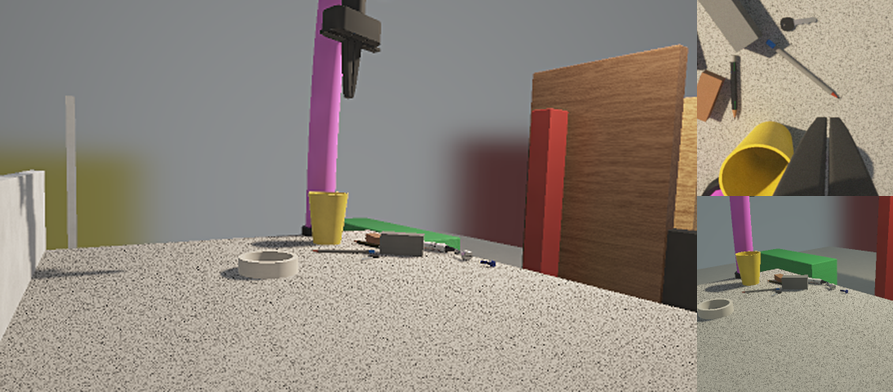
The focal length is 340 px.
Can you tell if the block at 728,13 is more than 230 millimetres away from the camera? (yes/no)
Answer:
Yes
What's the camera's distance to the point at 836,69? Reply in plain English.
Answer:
Along the camera's viewing axis, the point at 836,69 is 456 millimetres out.
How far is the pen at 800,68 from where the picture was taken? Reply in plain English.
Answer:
From where the picture was taken, the pen at 800,68 is about 451 millimetres away.
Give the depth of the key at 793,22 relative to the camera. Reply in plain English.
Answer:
The range from the camera to the key at 793,22 is 439 millimetres.
